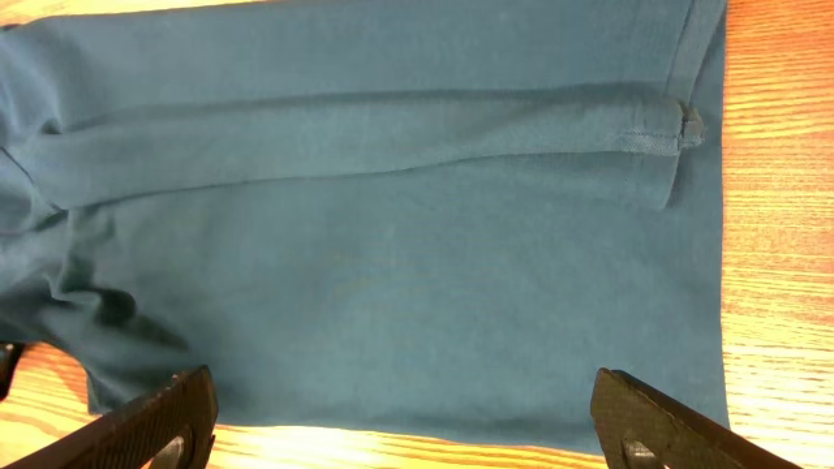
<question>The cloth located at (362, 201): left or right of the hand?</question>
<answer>Left.</answer>
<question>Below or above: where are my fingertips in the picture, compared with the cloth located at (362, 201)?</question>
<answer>Below.</answer>
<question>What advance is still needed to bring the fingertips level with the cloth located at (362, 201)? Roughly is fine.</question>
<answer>8 in.</answer>
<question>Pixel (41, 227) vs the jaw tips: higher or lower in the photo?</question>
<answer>Higher.</answer>
